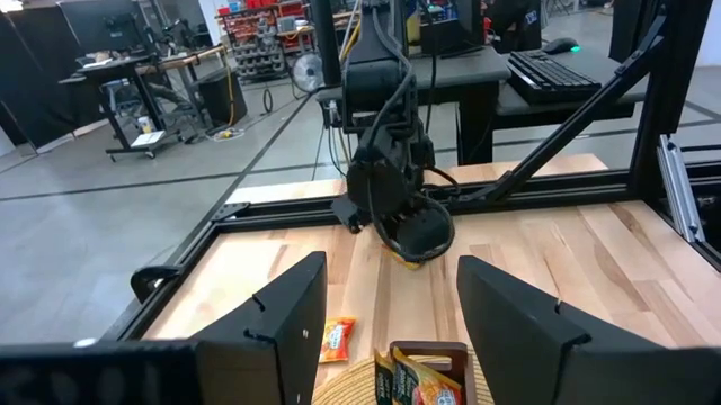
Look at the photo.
I'd like the distance from the camera to the surface at (100, 30). Report lengths in m.
That's 3.14 meters.

I'd like the distance from the camera to the surface at (41, 183). Report lengths in m.
That's 3.39 meters.

I'd like the distance from the camera to the surface at (145, 69). Report lengths in m.
That's 3.35 meters.

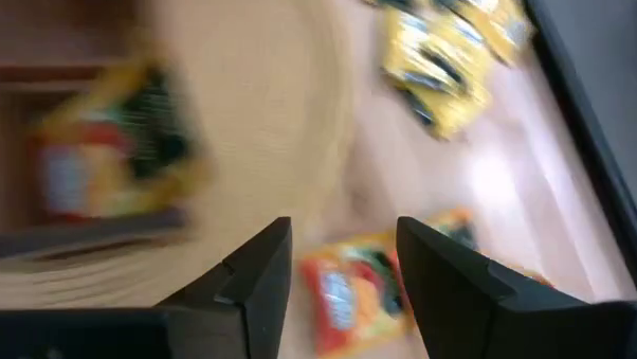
I'd like the distance from the camera to the surface at (388, 129). Report lengths in m.
That's 0.26 meters.

I'd like the distance from the camera to the surface at (252, 97). Report lengths in m.
That's 0.23 meters.

I'd like the distance from the camera to the surface at (120, 87). Report lengths in m.
That's 0.15 meters.

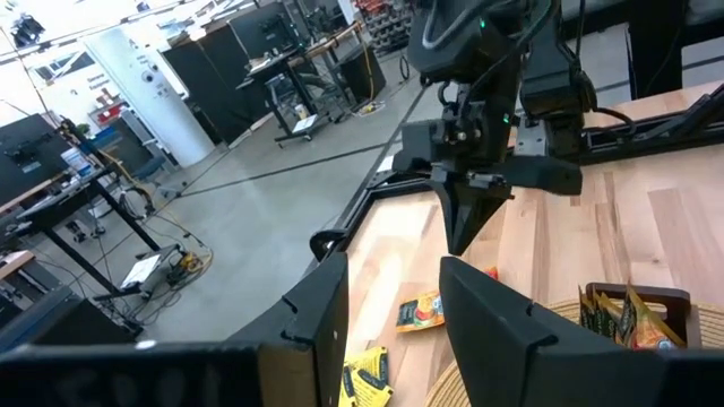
I'd like the distance from the camera to the surface at (98, 122). Report lengths in m.
That's 4.88 meters.

I'd like the distance from the camera to the surface at (213, 139). Report lengths in m.
That's 5.72 meters.

I'd like the distance from the camera to the surface at (232, 50). Report lengths in m.
That's 5.01 meters.

